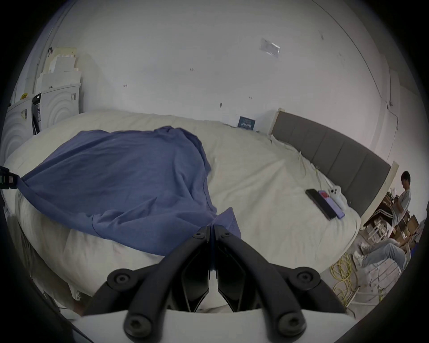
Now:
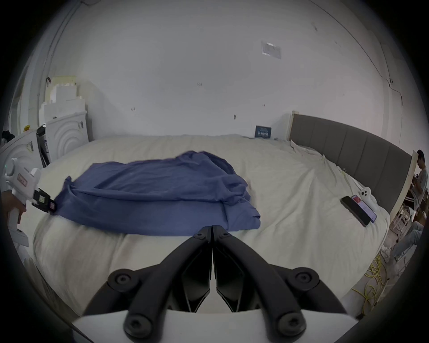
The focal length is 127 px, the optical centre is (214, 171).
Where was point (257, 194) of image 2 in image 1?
[218, 167]
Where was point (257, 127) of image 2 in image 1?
[241, 118]
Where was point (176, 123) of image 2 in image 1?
[164, 103]
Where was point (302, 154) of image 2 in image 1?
[278, 147]
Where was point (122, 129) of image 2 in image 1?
[111, 104]
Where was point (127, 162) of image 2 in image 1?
[111, 131]
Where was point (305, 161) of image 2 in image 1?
[279, 153]
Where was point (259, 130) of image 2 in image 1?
[243, 120]
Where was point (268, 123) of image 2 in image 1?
[252, 116]
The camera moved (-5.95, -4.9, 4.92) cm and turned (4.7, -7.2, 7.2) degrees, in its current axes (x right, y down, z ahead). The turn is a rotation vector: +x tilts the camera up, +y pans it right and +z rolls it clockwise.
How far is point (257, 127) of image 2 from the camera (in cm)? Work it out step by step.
In image 1: (241, 118)
Lens distortion: too large to triangulate
Depth ~ 115.3 cm
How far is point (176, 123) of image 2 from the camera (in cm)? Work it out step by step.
In image 1: (164, 103)
Lens distortion: too large to triangulate
Depth ~ 107.5 cm
